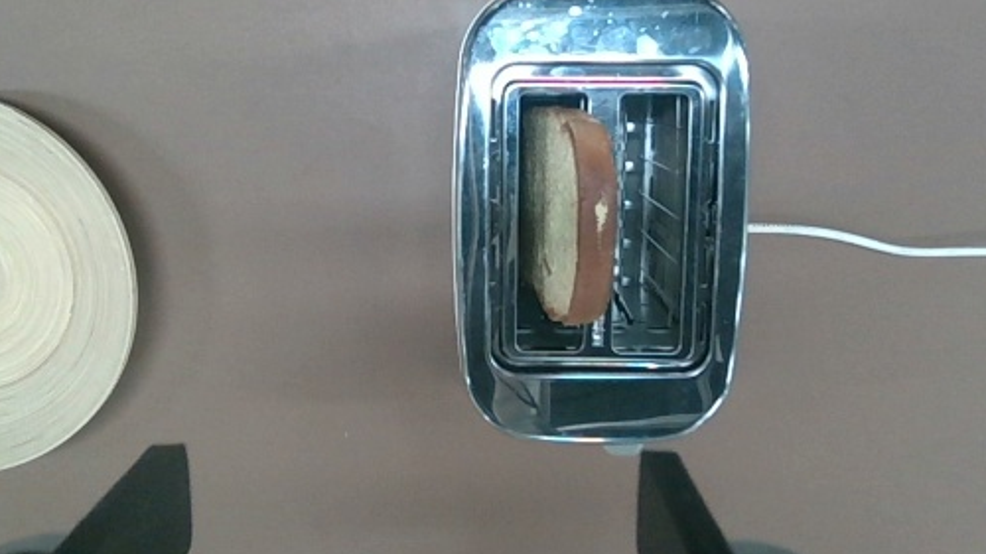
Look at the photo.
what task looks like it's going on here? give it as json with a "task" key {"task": "toasting bread"}
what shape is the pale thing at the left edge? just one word round
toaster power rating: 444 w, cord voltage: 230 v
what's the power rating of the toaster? the toaster is rated at 444 w.
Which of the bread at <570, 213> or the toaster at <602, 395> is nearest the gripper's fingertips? The bread.
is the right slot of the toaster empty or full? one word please empty
